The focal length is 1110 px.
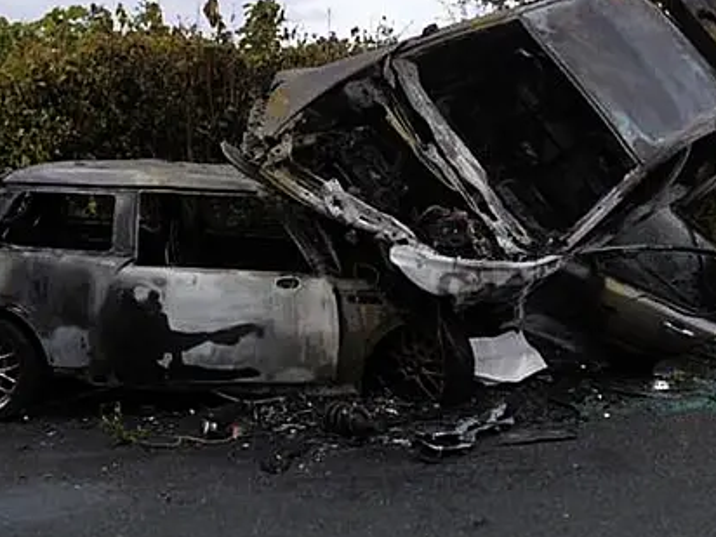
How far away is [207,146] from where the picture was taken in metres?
8.71

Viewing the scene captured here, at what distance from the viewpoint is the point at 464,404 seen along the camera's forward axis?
20.9 feet

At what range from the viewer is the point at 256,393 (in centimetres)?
646

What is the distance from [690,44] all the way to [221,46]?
12.1 feet

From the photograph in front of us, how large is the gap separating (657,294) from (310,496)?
280 cm

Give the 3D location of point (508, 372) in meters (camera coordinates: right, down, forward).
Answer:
(0.89, 0.61, 6.60)

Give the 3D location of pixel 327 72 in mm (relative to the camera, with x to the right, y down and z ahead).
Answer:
(-177, -1144, 6379)

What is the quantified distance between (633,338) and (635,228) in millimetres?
726

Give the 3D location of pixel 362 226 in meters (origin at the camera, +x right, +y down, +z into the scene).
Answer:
(0.02, -0.23, 5.94)

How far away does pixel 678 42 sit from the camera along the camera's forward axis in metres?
6.59

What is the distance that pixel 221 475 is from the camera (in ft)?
18.1

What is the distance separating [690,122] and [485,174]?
1181 millimetres

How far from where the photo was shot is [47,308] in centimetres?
644

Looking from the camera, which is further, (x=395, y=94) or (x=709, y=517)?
(x=395, y=94)

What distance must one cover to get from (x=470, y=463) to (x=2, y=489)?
2279 millimetres

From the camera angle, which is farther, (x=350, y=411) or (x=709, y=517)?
(x=350, y=411)

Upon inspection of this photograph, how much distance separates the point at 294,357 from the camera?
6321 millimetres

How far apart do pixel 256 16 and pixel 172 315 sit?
11.3ft

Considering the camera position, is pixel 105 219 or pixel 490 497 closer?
pixel 490 497

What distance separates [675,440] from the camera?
584 centimetres

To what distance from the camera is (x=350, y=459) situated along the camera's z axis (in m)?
5.69
